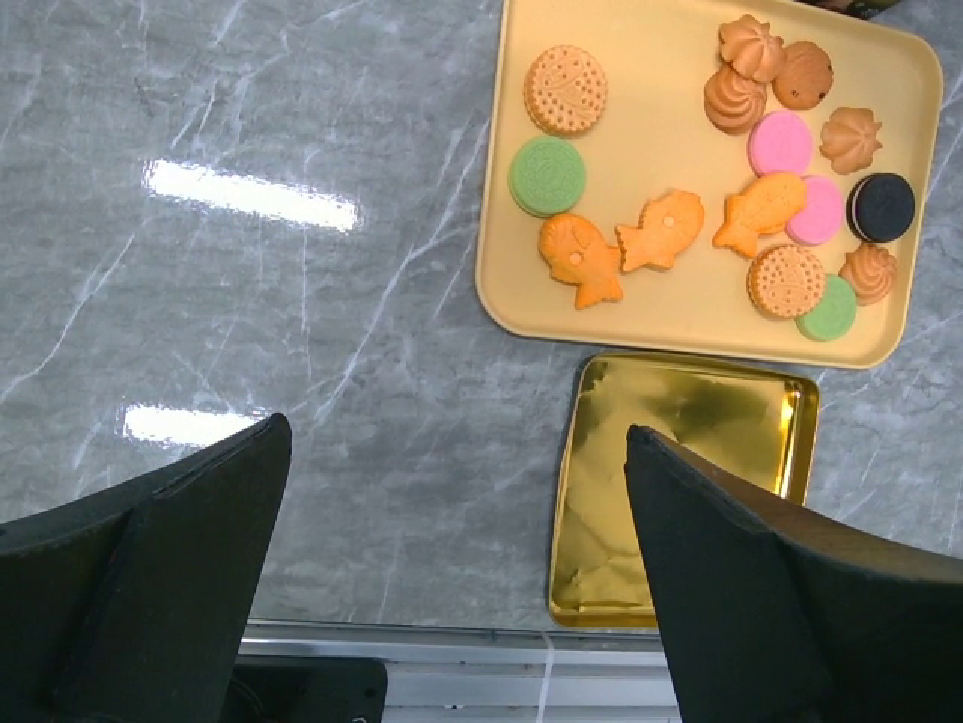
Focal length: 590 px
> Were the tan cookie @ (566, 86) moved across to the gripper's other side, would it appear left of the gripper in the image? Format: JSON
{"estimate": "yes"}
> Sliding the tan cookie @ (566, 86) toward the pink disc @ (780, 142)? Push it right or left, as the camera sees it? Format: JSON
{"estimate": "right"}
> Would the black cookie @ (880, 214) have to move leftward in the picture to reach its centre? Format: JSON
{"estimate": "yes"}
